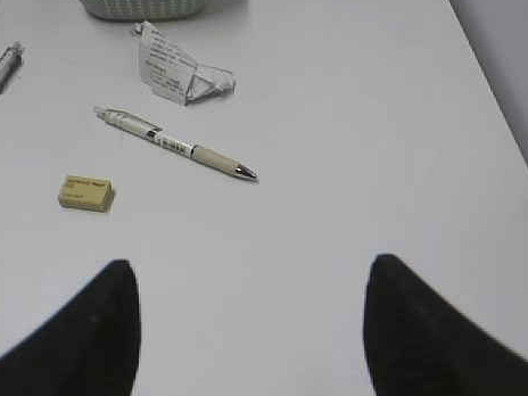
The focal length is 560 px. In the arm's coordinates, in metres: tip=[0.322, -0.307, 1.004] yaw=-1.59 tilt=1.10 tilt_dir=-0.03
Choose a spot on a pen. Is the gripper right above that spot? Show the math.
Pen: pixel (118, 118)
Spot straight below the gripper: below the image
Gap right in the image ≈ -0.097 m
Gap up in the image ≈ 0.265 m
Image right, in the arm's axes = (cos(yaw), sin(yaw)) = (cos(-1.59), sin(-1.59)) = (-0.019, -1.000)
Image up, in the arm's axes = (-sin(yaw), cos(yaw)) = (1.000, -0.019)
Move = gap right × image right + gap up × image up = -0.097 × (-0.019, -1.000) + 0.265 × (1.000, -0.019) = (0.267, 0.092) m
Goal = tip + move = (0.322, -0.307) + (0.267, 0.092) = (0.589, -0.215) m
Distance to move = √(0.267² + 0.092²) = 0.282 m
Lined up (within 0.02 m)? 0.282 ≥ 0.02, so no
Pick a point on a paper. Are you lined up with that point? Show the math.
Paper: pixel (174, 75)
Spot straight below the gripper: below the image
Gap right in the image ≈ -0.055 m
Gap up in the image ≈ 0.302 m
Image right, in the arm's axes = (cos(yaw), sin(yaw)) = (cos(-1.59), sin(-1.59)) = (-0.019, -1.000)
Image up, in the arm's axes = (-sin(yaw), cos(yaw)) = (1.000, -0.019)
Move = gap right × image right + gap up × image up = -0.055 × (-0.019, -1.000) + 0.302 × (1.000, -0.019) = (0.303, 0.049) m
Goal = tip + move = (0.322, -0.307) + (0.303, 0.049) = (0.625, -0.258) m
Distance to move = √(0.303² + 0.049²) = 0.307 m
Lined up (within 0.02 m)? 0.307 ≥ 0.02, so no
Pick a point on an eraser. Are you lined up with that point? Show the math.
Eraser: pixel (83, 192)
Spot straight below the gripper: below the image
Gap right in the image ≈ -0.112 m
Gap up in the image ≈ 0.189 m
Image right, in the arm's axes = (cos(yaw), sin(yaw)) = (cos(-1.59), sin(-1.59)) = (-0.019, -1.000)
Image up, in the arm's axes = (-sin(yaw), cos(yaw)) = (1.000, -0.019)
Move = gap right × image right + gap up × image up = -0.112 × (-0.019, -1.000) + 0.189 × (1.000, -0.019) = (0.191, 0.108) m
Goal = tip + move = (0.322, -0.307) + (0.191, 0.108) = (0.513, -0.199) m
Distance to move = √(0.191² + 0.108²) = 0.219 m
Lined up (within 0.02 m)? 0.219 ≥ 0.02, so no
